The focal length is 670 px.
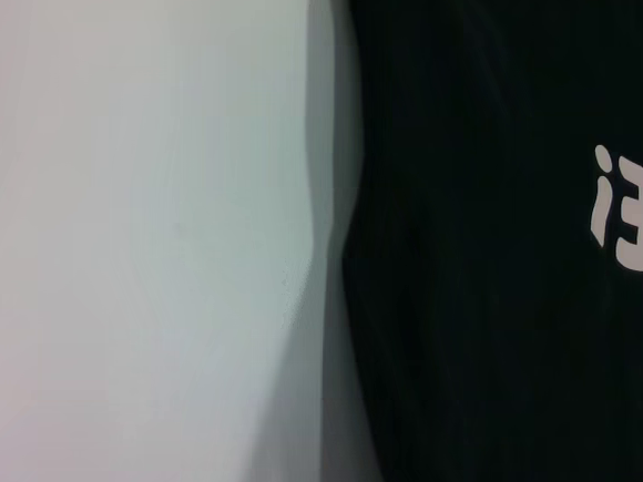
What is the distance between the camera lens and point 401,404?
8.26 inches

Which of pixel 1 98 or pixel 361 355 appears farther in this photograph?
pixel 361 355

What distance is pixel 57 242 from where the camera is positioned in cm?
15.9

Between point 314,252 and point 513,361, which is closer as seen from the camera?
point 314,252

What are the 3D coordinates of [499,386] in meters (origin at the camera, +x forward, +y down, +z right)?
(0.237, 0.051, 0.062)

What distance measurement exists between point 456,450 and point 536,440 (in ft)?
0.15

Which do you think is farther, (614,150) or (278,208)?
(614,150)

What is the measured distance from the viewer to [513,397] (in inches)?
9.54

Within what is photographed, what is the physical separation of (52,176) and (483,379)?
0.499ft

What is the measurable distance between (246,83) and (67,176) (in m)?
0.07

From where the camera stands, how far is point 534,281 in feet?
0.86

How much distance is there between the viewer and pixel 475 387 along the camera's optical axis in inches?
8.96

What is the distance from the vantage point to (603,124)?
0.33m

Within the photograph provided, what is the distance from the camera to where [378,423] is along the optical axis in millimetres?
208

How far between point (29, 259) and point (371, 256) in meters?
0.10

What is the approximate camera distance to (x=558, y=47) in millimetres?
320

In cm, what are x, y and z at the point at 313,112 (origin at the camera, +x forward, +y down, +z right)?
(21.9, -4.2, -0.3)

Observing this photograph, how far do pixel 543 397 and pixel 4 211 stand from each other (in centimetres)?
19.6

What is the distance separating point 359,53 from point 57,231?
0.13 m

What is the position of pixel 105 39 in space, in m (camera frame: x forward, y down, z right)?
(0.179, -0.053, -0.057)

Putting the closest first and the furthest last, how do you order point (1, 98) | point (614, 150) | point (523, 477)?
1. point (1, 98)
2. point (523, 477)
3. point (614, 150)

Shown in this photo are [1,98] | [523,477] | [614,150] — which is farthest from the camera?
[614,150]

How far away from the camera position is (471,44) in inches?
10.08
